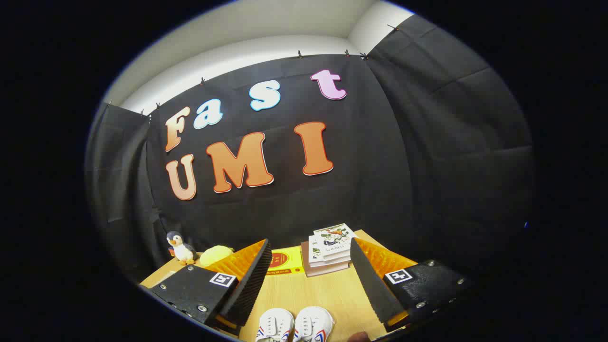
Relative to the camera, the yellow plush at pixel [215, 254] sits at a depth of 48.7 cm.
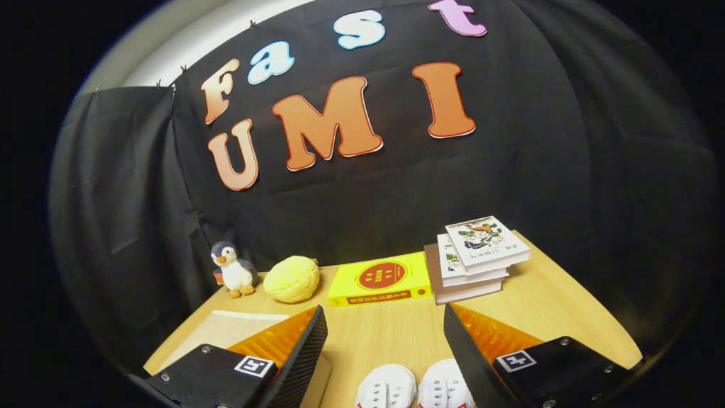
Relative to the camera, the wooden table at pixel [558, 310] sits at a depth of 27.4 cm.
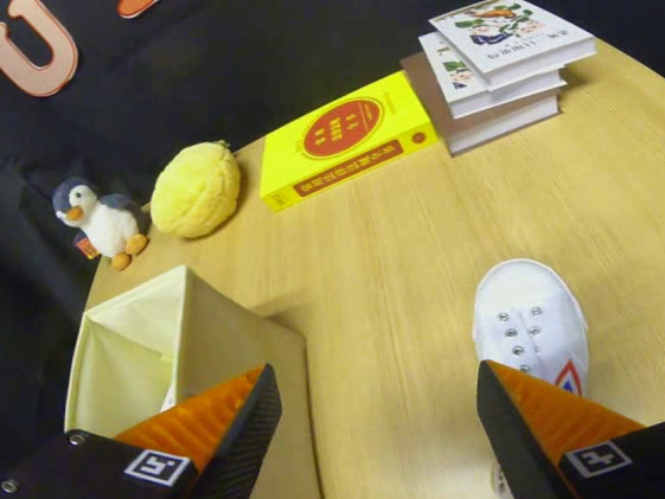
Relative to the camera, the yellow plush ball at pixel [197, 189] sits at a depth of 55.8 cm.
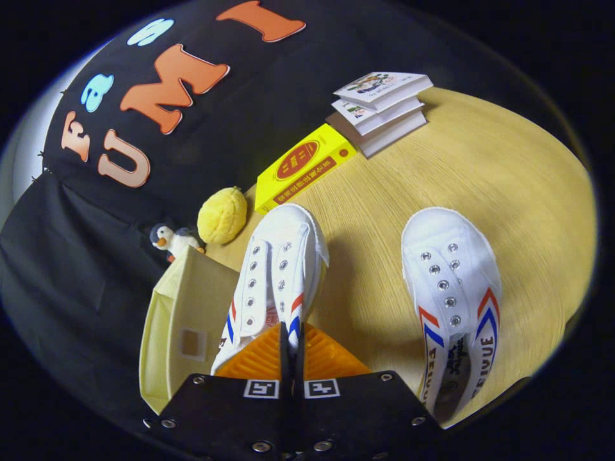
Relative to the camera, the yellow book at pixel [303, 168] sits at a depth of 43.6 cm.
